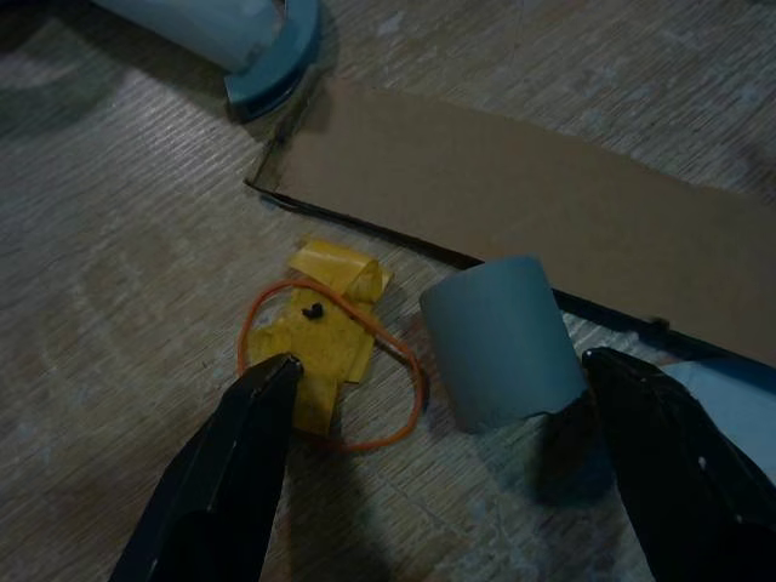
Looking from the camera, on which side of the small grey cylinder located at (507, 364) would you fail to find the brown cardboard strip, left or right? left
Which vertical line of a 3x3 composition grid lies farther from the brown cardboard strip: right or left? left
